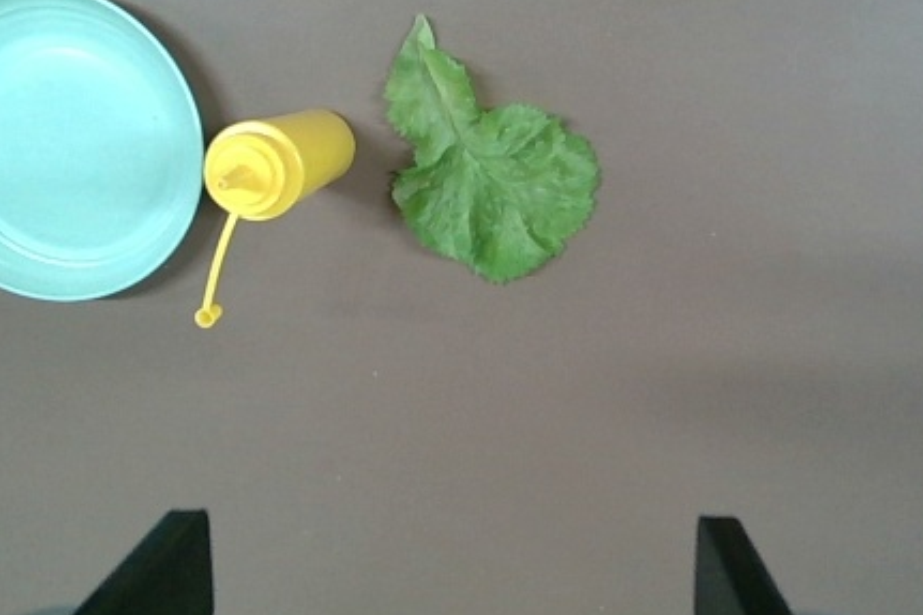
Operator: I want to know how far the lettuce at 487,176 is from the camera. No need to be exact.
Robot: Roughly 21 inches
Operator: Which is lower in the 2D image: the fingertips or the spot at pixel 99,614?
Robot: The spot at pixel 99,614
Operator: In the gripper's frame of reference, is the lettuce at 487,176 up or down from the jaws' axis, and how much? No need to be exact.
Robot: 2 inches up
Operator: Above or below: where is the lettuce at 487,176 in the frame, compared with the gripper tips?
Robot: Above
